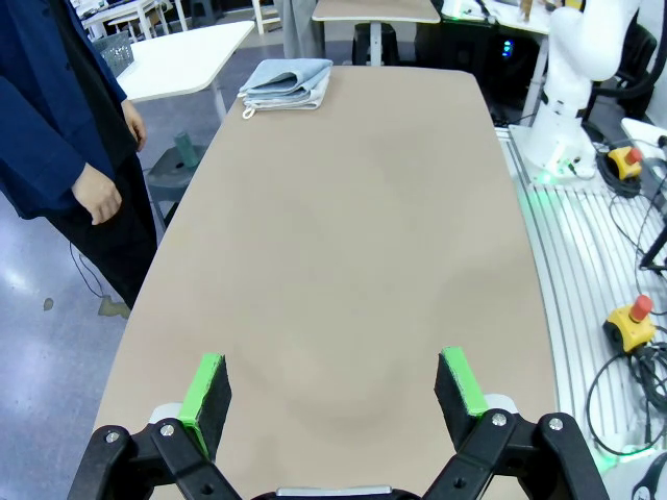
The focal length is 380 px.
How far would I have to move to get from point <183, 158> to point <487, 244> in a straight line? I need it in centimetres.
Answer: 128.2 centimetres
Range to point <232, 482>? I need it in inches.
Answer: 14.6 inches
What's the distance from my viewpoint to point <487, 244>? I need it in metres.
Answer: 0.547 metres
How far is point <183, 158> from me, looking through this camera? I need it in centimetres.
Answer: 143.3 centimetres
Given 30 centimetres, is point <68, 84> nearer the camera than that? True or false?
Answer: false
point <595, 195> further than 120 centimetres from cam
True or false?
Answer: false
